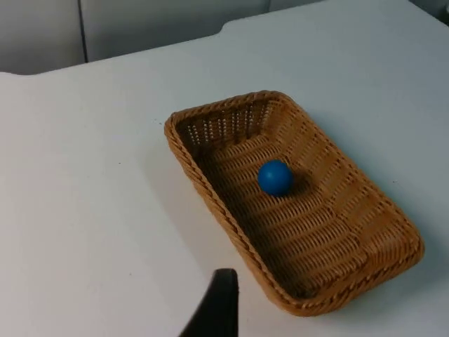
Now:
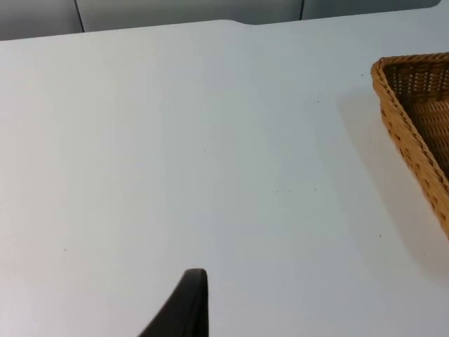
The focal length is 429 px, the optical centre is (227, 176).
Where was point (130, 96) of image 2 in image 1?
out of view
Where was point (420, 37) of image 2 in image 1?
[210, 71]
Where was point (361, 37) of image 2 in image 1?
[153, 78]
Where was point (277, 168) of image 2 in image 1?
[80, 261]
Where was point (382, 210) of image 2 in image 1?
[201, 284]
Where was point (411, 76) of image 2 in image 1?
[205, 125]
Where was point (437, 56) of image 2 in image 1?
[225, 102]
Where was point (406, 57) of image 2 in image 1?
[197, 109]
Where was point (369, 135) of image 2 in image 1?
[176, 194]
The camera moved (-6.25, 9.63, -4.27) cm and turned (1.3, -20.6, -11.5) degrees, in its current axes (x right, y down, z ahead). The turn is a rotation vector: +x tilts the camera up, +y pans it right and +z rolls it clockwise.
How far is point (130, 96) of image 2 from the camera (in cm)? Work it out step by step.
Same point in image 1: out of view, so can't triangulate
Depth by eye ≈ 62.0 cm
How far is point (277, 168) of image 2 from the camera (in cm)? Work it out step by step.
Same point in image 1: (80, 261)
Lens distortion: small
Corrected for the turn = (80, 261) rotated by (-1.3, 20.6, 11.5) degrees = (224, 251)
Shift in y = 251 - 168 = 83 px
Pixels from centre = 251 - 176 = 75 px
Depth = (focal length * move down - pixels from centre * move ahead) / shift = (429 * 9.63 - 75 * (-4.27)) / 83 = (4131.27 - (-320.25)) / 83 = 4451.52 / 83 = 53.6 cm
